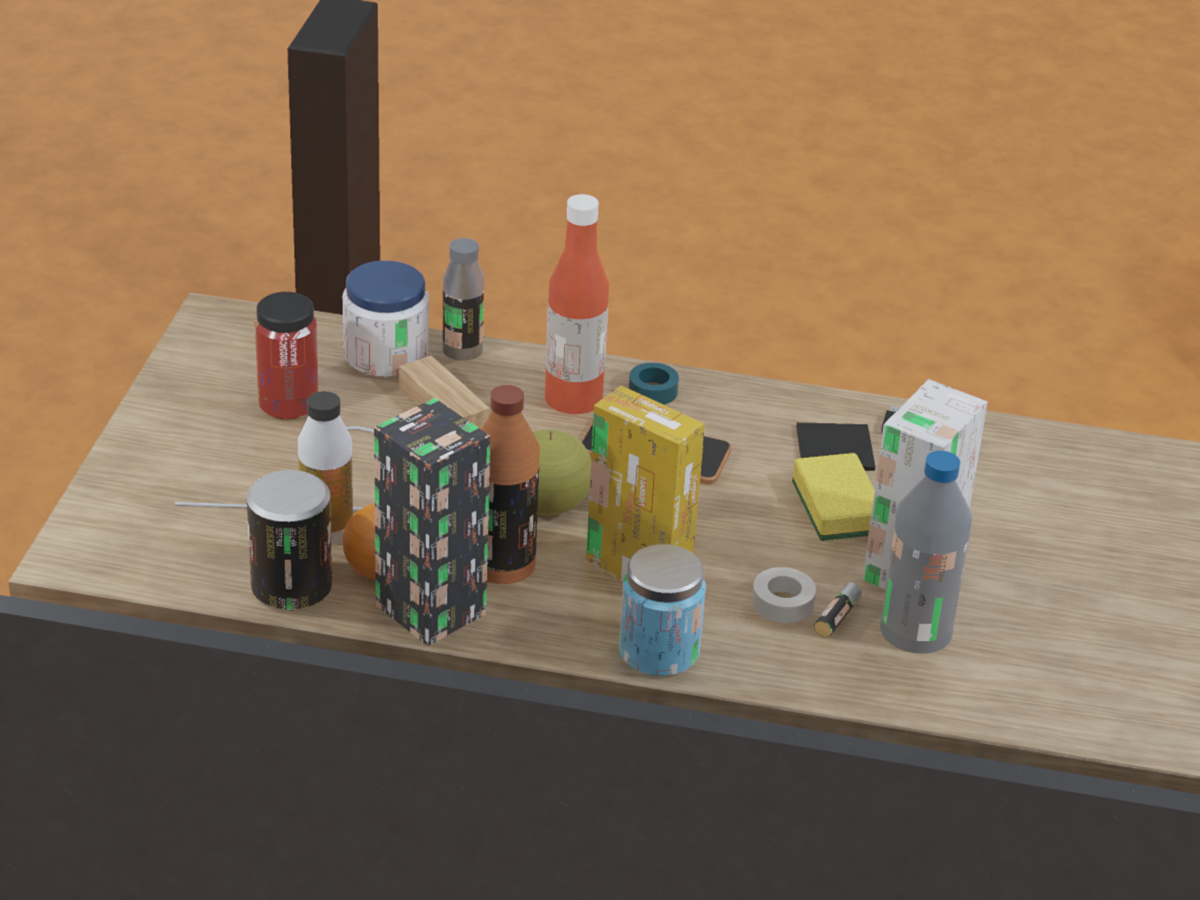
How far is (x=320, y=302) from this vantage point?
12.722ft

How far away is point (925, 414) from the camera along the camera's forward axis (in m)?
2.203

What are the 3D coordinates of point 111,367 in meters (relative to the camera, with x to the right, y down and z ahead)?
(-0.795, -0.134, 3.988)

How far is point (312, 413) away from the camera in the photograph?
2226 mm

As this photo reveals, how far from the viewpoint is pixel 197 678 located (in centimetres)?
191.1

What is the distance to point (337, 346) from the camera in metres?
2.569

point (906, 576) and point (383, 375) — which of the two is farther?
point (383, 375)

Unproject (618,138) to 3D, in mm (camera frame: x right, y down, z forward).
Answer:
(35, -595, 4679)

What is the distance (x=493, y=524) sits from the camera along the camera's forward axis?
2226 millimetres

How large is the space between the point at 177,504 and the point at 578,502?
38.2 cm

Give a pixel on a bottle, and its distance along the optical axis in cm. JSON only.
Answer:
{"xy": [577, 315], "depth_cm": 241.9}

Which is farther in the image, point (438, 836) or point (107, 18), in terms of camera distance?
point (107, 18)

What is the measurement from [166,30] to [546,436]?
9.454ft

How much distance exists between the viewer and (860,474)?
7.815 ft

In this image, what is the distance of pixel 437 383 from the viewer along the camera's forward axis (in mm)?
2478

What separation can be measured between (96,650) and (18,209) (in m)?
2.606

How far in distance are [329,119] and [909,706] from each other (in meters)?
1.818

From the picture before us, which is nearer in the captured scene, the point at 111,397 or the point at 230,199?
the point at 111,397
